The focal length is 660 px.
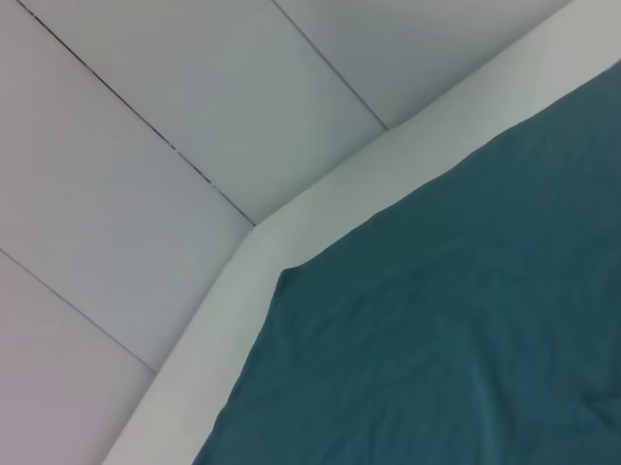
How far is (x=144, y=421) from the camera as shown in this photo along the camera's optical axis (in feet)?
3.062

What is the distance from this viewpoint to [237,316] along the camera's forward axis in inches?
37.79

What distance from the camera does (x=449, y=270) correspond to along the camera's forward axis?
56.9cm

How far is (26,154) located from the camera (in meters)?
1.070

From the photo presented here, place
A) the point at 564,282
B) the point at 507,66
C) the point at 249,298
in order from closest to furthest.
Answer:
the point at 564,282 < the point at 507,66 < the point at 249,298

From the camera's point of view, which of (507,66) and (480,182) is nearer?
(480,182)

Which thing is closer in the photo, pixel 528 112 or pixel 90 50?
pixel 528 112

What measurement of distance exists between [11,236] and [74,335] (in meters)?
0.172

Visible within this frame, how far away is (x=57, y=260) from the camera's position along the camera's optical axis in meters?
1.040

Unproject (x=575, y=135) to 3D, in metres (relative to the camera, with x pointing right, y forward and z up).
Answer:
(0.229, 0.575, 0.084)

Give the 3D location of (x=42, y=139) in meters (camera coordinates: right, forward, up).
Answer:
(-0.431, 1.097, 0.149)

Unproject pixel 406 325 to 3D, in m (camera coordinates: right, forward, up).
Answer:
(0.081, 0.556, -0.078)

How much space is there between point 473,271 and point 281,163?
0.703m

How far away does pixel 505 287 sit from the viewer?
0.484 m

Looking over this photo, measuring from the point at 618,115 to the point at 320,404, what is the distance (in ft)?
1.132

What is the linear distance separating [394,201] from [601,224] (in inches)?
14.59

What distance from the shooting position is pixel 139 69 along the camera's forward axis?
1.165 meters

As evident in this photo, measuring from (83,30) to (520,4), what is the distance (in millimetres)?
708

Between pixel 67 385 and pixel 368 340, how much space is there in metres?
0.572

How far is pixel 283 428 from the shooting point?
1.927 ft

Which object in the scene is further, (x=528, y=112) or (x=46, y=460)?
(x=46, y=460)

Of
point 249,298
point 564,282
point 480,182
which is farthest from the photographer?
point 249,298

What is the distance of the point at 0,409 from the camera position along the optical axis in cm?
90.2
